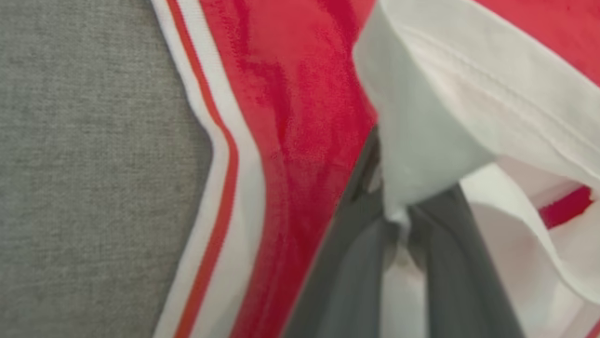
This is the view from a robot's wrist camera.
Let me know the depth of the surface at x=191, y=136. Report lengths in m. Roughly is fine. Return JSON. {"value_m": 0.15}
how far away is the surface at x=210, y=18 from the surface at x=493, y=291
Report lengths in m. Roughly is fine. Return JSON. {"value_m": 0.13}
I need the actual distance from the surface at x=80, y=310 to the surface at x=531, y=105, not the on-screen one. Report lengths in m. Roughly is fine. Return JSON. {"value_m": 0.12}
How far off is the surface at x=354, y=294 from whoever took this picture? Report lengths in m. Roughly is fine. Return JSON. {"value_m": 0.07}
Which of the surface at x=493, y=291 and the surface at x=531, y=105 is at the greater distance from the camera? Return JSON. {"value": "surface at x=531, y=105"}
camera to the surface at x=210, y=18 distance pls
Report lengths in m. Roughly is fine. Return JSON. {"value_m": 0.16}
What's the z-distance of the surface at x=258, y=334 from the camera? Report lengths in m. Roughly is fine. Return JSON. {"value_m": 0.13}
